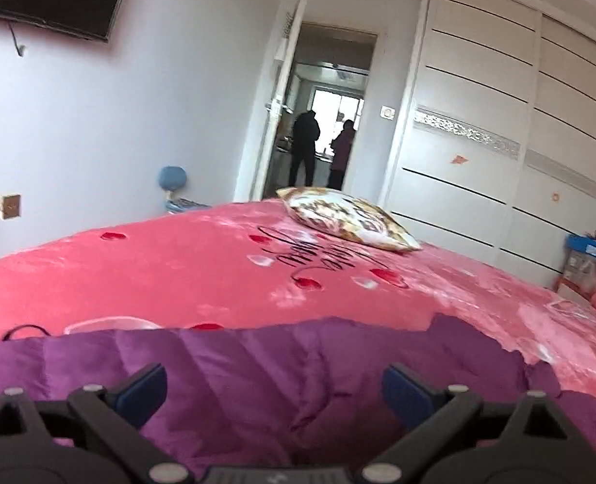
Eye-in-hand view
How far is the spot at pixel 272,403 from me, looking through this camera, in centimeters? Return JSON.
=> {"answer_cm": 19.3}
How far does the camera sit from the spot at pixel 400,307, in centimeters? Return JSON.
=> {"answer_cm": 51.9}
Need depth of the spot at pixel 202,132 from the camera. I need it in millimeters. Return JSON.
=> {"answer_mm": 2131}
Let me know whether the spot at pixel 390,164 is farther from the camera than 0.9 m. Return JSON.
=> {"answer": true}
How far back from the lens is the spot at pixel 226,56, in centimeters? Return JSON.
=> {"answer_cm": 211.9}
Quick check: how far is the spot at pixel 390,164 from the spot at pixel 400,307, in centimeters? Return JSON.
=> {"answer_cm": 181.3}
